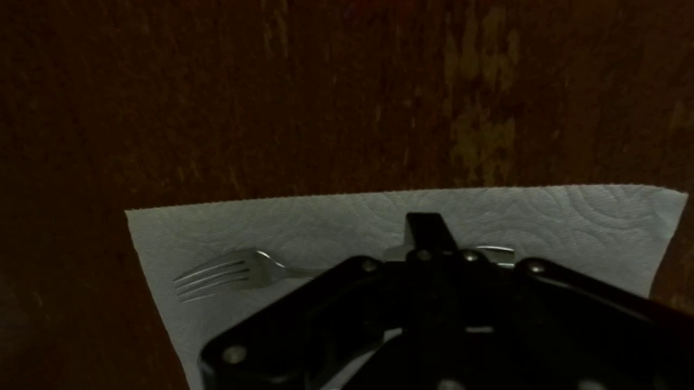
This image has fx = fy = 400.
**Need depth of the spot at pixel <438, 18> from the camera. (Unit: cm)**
17

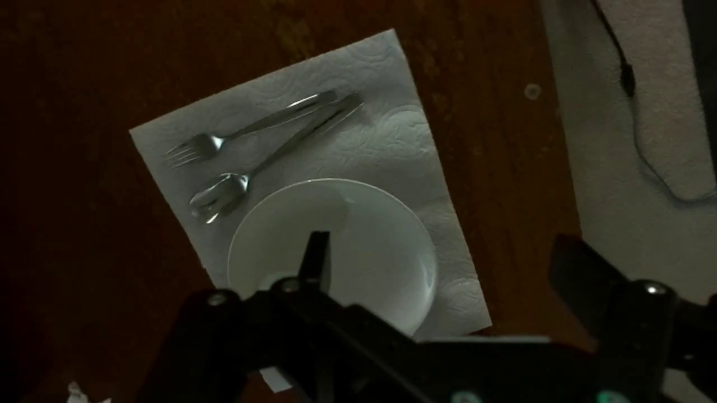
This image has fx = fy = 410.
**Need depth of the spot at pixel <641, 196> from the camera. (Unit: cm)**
124

